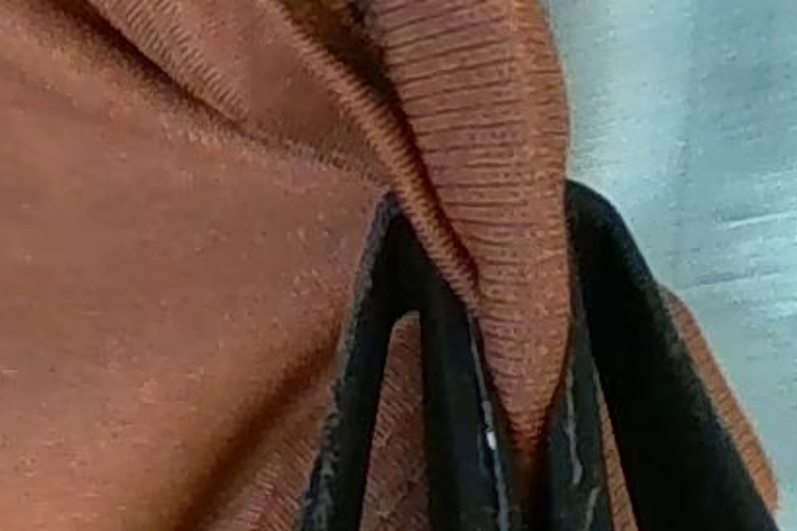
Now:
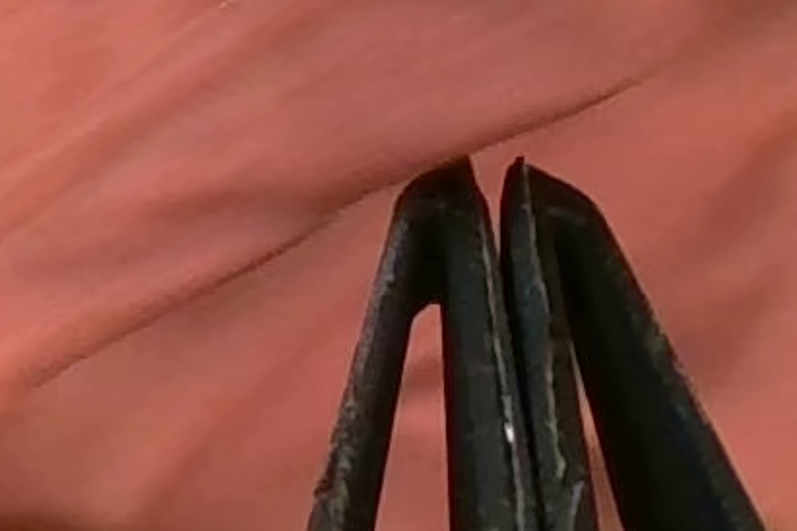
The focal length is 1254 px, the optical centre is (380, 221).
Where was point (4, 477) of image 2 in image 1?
out of view
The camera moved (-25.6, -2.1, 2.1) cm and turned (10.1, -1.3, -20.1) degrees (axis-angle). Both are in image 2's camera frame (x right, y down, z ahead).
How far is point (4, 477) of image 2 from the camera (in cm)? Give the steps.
Same point in image 1: out of view, so can't triangulate
Depth by eye ~ 21.1 cm
